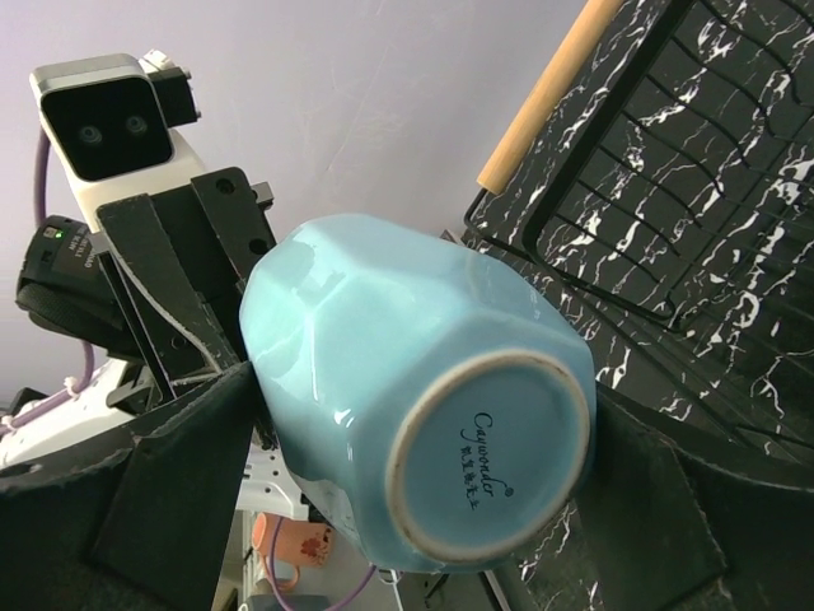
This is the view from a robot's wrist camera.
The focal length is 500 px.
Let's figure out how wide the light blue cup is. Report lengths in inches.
2.7
